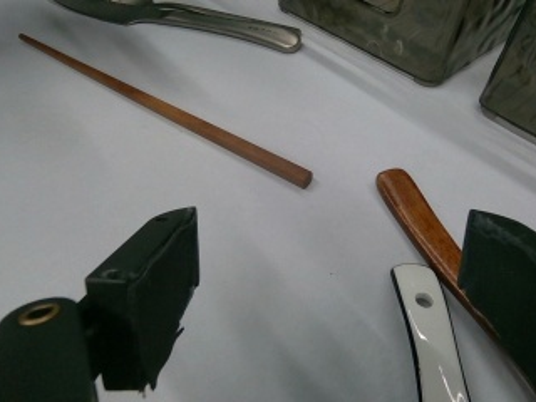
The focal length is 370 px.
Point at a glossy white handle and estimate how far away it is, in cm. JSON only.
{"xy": [422, 300], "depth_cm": 13.0}
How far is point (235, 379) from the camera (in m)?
0.122
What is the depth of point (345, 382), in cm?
12.0
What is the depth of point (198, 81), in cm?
22.9
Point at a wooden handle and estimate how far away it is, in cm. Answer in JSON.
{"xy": [293, 173], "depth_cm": 17.2}
